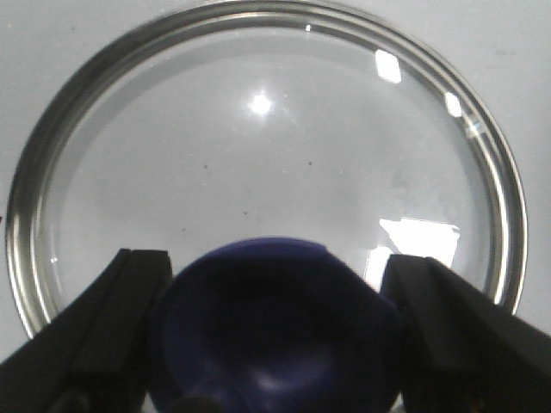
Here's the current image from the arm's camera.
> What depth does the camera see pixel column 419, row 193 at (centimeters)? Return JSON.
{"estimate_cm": 15.3}
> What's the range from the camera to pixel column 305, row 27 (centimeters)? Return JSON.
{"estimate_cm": 13.9}
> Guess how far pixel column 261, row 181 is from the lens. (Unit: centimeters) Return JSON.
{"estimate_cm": 15.1}
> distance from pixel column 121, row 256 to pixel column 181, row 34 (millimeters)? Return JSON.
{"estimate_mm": 74}
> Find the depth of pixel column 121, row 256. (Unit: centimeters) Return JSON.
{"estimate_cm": 9.9}
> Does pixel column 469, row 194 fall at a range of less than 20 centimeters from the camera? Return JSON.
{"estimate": true}
